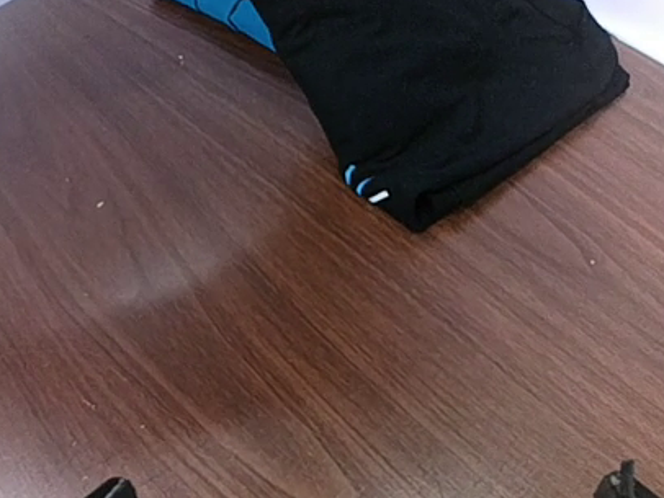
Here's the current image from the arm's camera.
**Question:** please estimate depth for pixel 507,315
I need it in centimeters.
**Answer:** 27.5 centimeters.

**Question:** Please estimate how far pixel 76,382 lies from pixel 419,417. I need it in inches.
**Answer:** 6.8 inches.

